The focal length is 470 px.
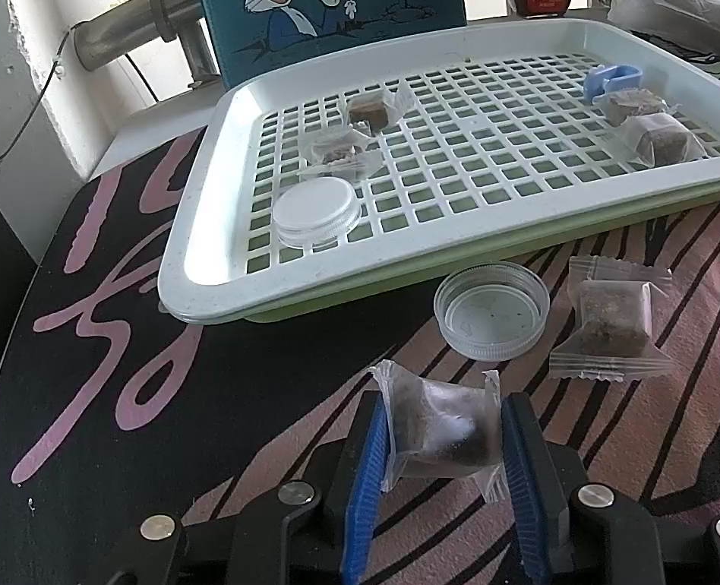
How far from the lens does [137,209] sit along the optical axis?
0.982ft

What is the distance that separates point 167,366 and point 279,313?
2.28 inches

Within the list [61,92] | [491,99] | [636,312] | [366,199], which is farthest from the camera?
[61,92]

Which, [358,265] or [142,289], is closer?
[358,265]

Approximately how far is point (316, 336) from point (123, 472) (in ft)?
0.317

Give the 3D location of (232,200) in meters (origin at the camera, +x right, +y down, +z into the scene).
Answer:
(-0.069, -0.048, 0.240)

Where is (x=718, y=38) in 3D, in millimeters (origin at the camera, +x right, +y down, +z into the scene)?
(318, -239, 287)

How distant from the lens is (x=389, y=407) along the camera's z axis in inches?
4.61

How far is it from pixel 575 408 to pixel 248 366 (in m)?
0.120

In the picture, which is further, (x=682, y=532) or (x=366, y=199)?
(x=366, y=199)

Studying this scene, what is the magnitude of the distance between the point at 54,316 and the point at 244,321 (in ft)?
0.464

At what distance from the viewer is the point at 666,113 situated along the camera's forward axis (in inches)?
7.40

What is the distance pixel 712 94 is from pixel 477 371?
0.228 meters

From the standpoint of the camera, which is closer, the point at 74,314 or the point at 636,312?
the point at 636,312

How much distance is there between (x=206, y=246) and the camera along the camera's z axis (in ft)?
0.644

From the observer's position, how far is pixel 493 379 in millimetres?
127

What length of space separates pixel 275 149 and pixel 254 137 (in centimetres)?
3.4

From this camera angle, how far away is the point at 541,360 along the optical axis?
5.88 inches

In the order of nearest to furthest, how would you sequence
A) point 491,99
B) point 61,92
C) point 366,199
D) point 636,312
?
1. point 636,312
2. point 366,199
3. point 491,99
4. point 61,92

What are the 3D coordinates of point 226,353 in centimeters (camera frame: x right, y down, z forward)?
(-5.5, 2.5, 18.6)

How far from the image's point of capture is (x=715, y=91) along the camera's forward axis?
0.654ft

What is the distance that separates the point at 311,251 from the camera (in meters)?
0.201

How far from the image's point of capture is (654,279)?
153 mm
